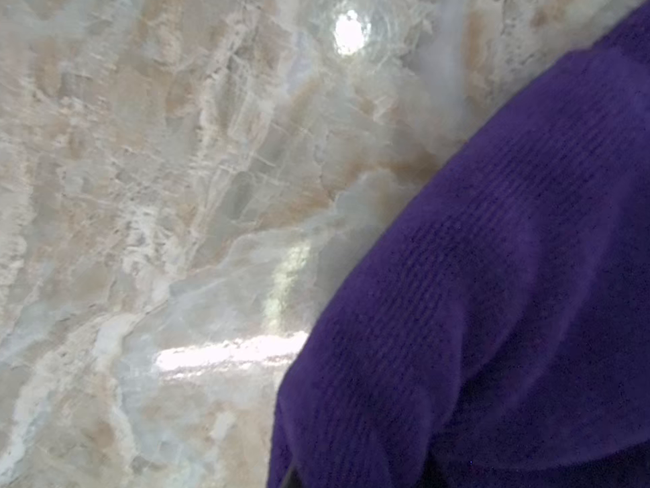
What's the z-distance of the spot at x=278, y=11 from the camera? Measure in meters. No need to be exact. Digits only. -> 0.10
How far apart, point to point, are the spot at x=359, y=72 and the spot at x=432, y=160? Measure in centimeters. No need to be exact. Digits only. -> 3
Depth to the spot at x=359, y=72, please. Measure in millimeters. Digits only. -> 104
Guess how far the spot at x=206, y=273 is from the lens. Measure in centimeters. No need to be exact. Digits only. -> 13
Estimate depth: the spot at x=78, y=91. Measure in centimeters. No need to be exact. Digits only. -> 12
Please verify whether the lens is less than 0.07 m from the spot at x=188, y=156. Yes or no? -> no
